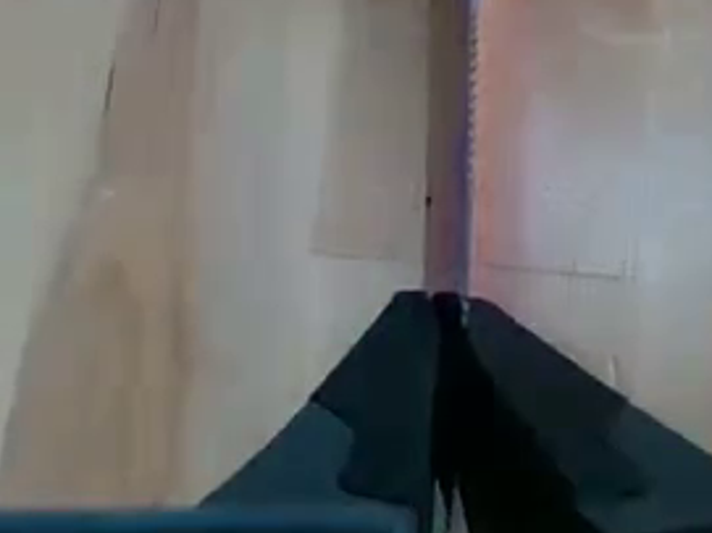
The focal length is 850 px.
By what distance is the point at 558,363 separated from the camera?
0.08m

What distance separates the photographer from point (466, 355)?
8.9cm

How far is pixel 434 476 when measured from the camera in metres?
0.07

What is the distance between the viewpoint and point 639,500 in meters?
0.06

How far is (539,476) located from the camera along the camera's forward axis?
2.71 inches

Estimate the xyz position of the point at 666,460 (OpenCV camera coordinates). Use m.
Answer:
(0.023, 0.015, 0.065)

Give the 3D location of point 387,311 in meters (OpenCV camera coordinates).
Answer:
(0.004, 0.005, 0.099)

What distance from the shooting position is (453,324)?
0.312 feet

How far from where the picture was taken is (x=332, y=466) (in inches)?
2.55

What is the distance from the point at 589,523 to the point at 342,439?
20mm

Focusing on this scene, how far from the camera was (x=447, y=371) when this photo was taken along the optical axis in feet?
0.30
